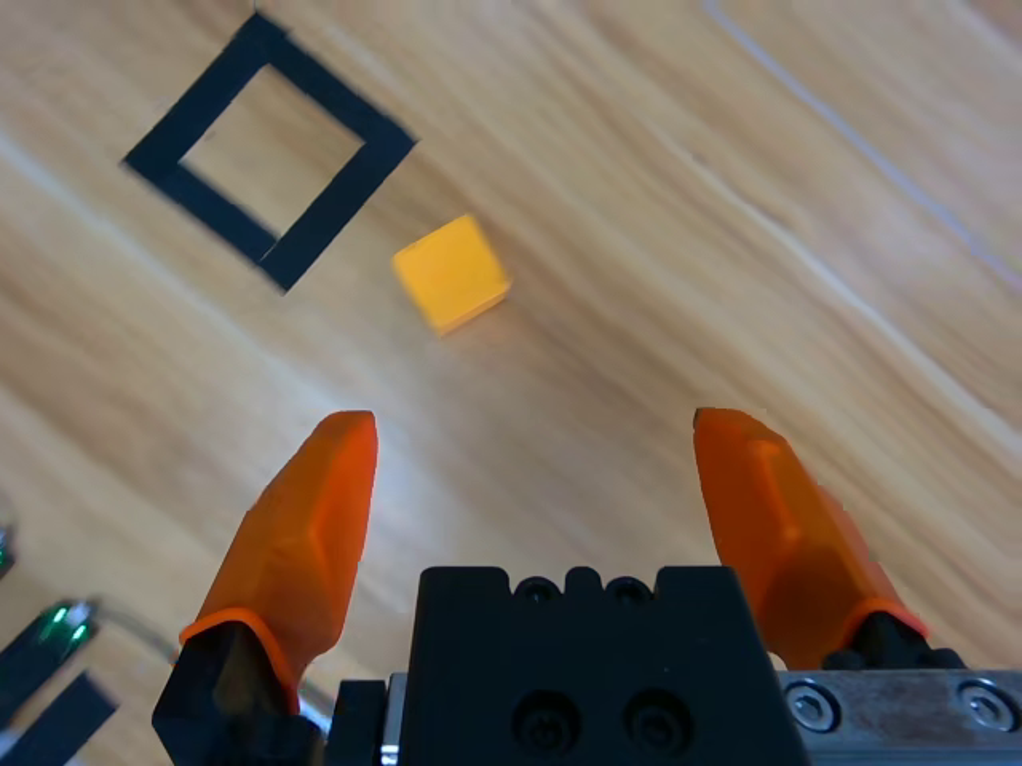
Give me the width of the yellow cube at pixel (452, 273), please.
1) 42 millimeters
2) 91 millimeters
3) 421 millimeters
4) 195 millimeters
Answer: 1
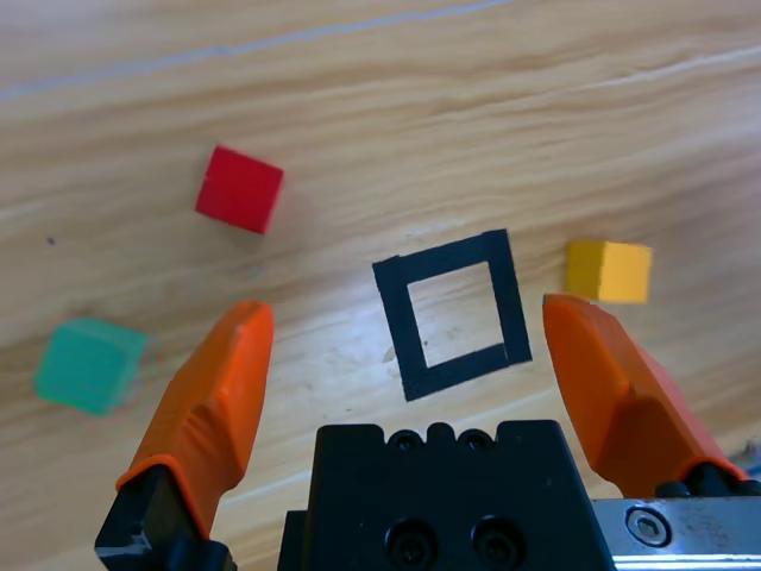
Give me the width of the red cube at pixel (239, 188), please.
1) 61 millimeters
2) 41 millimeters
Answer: 2
